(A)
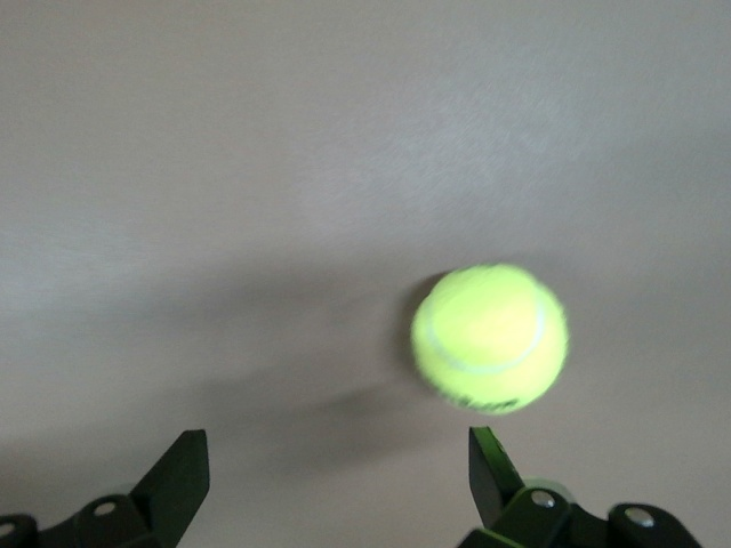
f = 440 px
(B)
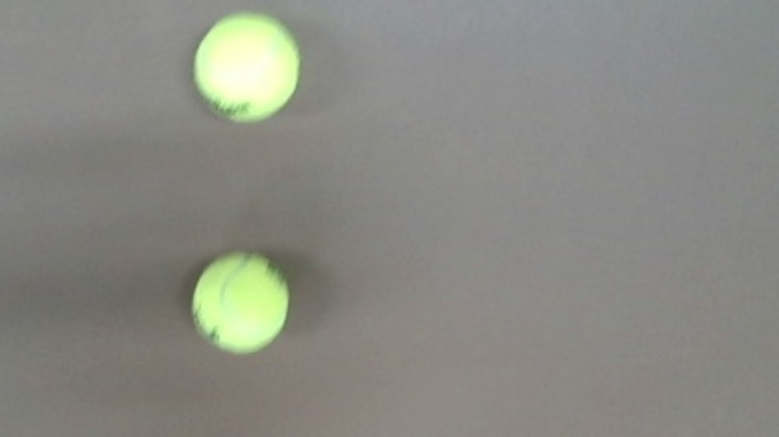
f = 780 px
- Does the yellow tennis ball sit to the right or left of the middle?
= left
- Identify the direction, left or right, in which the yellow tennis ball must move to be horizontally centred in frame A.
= left
